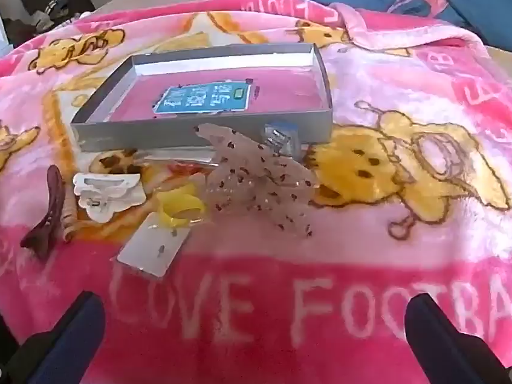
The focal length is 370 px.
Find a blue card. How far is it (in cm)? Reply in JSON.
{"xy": [209, 97], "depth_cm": 48.7}
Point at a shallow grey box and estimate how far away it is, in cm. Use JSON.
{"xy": [172, 130], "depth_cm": 39.5}
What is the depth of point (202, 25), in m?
0.73
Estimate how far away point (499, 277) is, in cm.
24.0
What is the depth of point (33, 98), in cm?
56.2
